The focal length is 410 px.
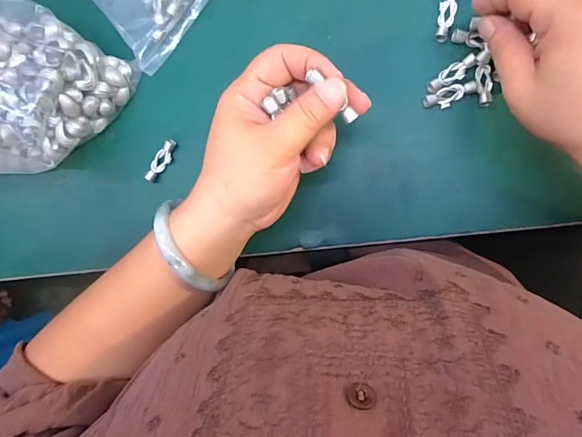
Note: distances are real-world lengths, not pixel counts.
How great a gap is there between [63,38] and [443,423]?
34.3 cm

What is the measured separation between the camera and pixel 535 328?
19.7 centimetres

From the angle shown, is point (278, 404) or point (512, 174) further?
point (512, 174)

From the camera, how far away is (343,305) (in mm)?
223

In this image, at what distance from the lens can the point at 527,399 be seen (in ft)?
0.554

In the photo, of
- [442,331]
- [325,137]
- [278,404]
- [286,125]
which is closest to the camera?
[278,404]

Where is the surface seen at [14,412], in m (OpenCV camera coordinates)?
(-0.155, 0.109, 0.234)

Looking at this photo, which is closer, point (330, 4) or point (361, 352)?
point (361, 352)

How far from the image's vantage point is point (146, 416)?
19.1cm

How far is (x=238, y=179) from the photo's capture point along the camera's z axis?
8.97 inches

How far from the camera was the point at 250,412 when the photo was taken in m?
0.178

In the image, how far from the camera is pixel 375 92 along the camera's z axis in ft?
0.991

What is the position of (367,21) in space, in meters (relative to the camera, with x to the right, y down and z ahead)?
(0.058, -0.149, 0.305)

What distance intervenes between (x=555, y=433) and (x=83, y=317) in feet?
0.885

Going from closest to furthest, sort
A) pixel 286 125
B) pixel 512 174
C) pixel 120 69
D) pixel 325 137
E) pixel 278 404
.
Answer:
pixel 278 404
pixel 286 125
pixel 325 137
pixel 512 174
pixel 120 69

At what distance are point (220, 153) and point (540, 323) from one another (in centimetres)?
19.2

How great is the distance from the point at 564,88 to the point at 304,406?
201 millimetres

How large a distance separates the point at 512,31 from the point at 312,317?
198 mm

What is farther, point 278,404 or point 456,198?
point 456,198

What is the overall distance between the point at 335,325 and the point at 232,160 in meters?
0.106

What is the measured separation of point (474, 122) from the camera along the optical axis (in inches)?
11.63

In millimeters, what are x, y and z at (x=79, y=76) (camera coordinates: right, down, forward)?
(-154, -104, 303)

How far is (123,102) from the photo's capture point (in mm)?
331
